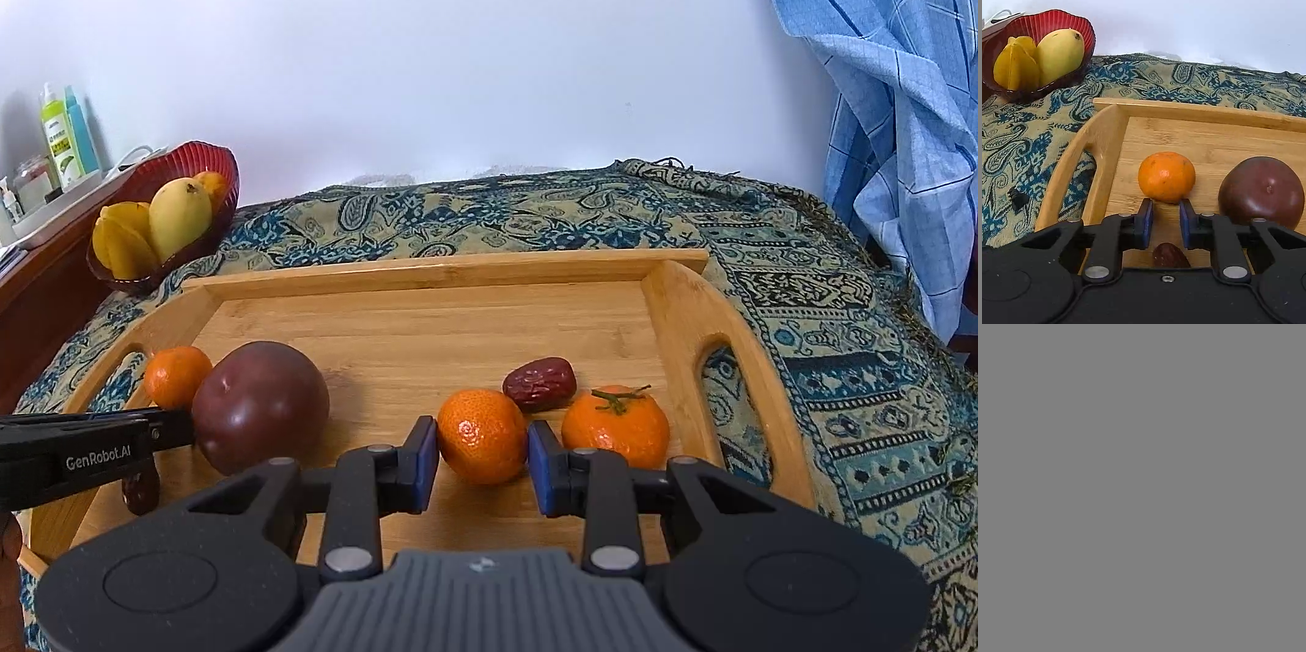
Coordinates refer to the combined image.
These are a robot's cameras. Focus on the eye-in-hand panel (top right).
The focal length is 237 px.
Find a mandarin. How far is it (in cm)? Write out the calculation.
Pixel: (1166, 176)
Opposite edges: (1138, 170), (1195, 183)
Span in the image = sqrt((1195 - 1138)^2 + (183 - 170)^2) = 58 px
Actual span ≈ 4.2 cm
Distance from the camera = focal length * actual span / span in the image = 237 * 4.2 / 58 = 17.2 cm
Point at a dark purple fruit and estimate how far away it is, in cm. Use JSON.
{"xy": [1262, 191], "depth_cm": 14.0}
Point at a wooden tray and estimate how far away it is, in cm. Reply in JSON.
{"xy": [1232, 112], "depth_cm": 25.8}
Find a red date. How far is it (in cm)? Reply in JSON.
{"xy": [1170, 255], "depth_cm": 13.0}
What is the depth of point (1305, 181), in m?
0.205
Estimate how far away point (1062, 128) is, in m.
0.249
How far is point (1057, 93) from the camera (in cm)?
29.7
